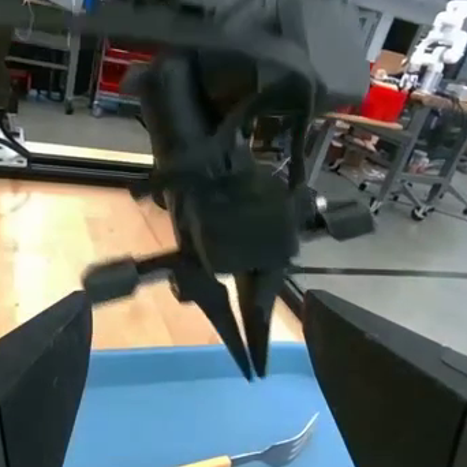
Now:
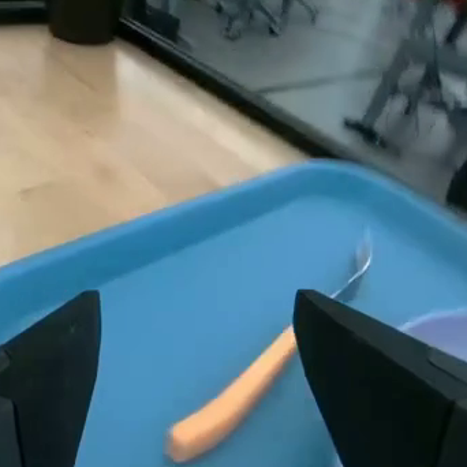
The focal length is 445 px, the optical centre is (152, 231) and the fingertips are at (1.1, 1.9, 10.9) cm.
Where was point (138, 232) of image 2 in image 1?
[138, 358]
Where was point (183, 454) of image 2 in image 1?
out of view
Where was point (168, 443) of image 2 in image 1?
out of view
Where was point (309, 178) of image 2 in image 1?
[294, 355]
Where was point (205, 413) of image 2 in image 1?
out of view
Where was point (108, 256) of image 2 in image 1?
[103, 368]
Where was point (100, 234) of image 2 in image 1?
[108, 350]
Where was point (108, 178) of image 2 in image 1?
[137, 319]
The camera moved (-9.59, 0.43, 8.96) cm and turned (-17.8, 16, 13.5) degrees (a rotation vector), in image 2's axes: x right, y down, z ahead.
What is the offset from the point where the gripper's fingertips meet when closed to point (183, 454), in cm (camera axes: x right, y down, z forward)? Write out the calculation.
Same point in image 1: out of view, so can't triangulate
Depth: about 17.4 cm
Right of the camera = (x - centre x) * depth / focal length = (183 - 152) * 17.4 / 445 = 1.2 cm
Down from the camera = (y - centre y) * depth / focal length = (454 - 231) * 17.4 / 445 = 8.7 cm
From the fingertips = (right, down, depth) - fingertips = (1.2, 8.7, 17.4) - (1.1, 1.9, 10.9) = (0.1, 6.8, 6.5) cm
Is that point where the fingertips would close? no
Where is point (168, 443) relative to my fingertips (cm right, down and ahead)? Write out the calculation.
Same point in image 1: out of view, so can't triangulate
Depth: about 17.7 cm
Right of the camera = (x - centre x) * depth / focal length = (168 - 152) * 17.7 / 445 = 0.6 cm
Down from the camera = (y - centre y) * depth / focal length = (443 - 231) * 17.7 / 445 = 8.4 cm
From the fingertips = (right, down, depth) - fingertips = (0.6, 8.4, 17.7) - (1.1, 1.9, 10.9) = (-0.5, 6.5, 6.8) cm
Is that point where the fingertips would close? no
